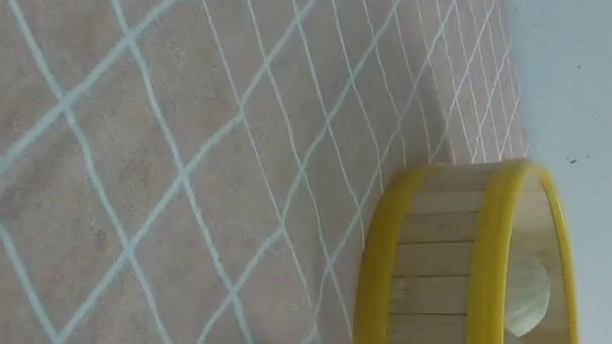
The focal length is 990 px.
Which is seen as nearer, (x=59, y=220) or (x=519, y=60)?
(x=59, y=220)

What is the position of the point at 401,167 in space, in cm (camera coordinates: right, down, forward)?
(4.9, -0.2, 50.5)

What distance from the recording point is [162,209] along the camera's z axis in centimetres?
27.1

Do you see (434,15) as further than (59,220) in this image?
Yes

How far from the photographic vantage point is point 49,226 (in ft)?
0.728

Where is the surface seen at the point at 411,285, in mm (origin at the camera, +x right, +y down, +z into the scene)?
(46, 50, 434)

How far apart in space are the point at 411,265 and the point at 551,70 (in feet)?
1.256

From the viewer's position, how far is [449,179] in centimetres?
46.4

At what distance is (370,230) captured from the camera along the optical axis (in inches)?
17.78

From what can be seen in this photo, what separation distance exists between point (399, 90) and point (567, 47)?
11.69 inches

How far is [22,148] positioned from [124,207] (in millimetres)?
43

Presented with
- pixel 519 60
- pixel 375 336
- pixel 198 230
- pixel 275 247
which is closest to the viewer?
pixel 198 230

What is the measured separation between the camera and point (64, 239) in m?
0.226

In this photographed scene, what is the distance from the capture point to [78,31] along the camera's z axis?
240mm

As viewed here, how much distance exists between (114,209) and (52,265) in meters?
0.031

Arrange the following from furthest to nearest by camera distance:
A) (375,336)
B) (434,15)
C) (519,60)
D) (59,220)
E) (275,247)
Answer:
(519,60), (434,15), (375,336), (275,247), (59,220)

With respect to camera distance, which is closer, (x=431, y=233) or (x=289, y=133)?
(x=289, y=133)

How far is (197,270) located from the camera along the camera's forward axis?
0.289 metres

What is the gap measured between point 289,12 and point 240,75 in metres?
0.056

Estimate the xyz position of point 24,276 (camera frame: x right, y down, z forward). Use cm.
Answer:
(-6.0, 2.2, 21.2)

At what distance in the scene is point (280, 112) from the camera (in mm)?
359

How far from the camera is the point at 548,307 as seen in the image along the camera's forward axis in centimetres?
59.9

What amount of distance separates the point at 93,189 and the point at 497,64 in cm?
54.4
